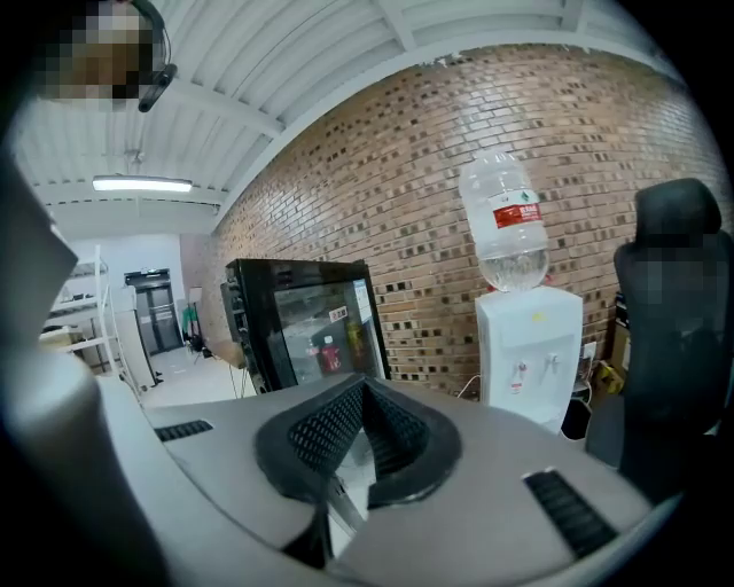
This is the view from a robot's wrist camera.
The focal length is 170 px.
How far does the camera sit from the point at column 396, row 351 in centimeters?

108 cm.

How far does the camera sit from the point at column 212, row 345 in centimeters?

123 cm.

How far does the camera sit from the point at column 276, row 159 in centimeters?

143 cm.

